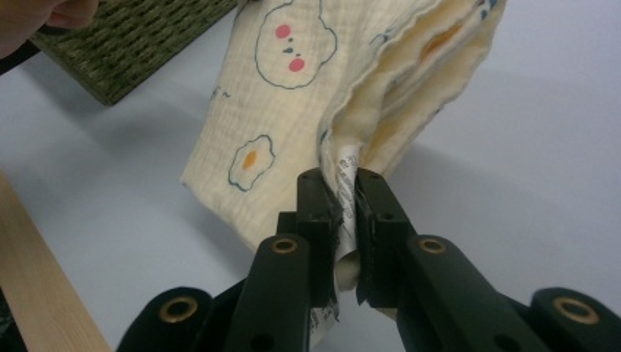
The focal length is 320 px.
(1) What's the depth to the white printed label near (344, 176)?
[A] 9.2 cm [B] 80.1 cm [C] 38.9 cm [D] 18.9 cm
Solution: [A]
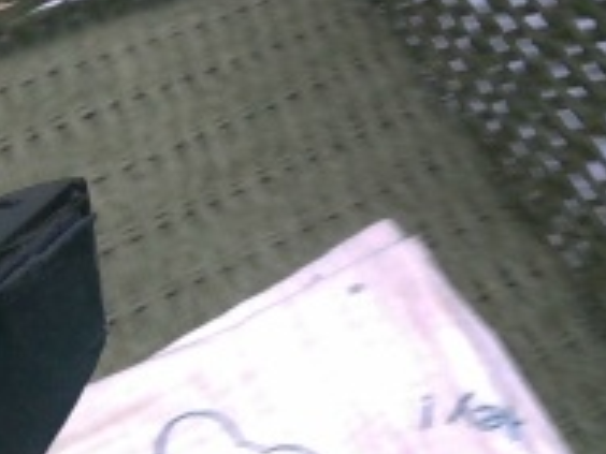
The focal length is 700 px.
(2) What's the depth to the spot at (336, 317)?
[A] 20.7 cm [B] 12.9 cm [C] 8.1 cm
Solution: [A]
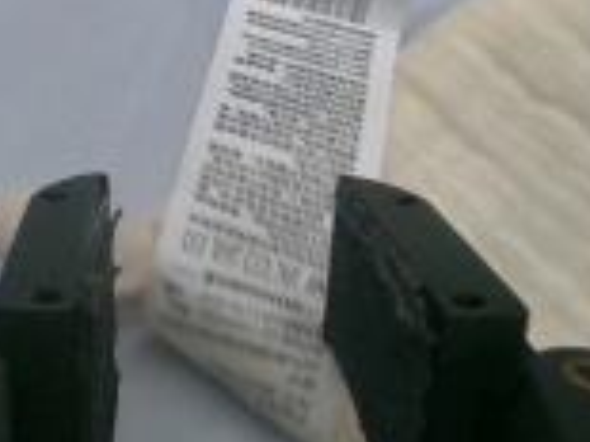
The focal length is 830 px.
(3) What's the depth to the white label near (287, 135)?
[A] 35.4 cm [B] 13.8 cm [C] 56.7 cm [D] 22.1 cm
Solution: [B]
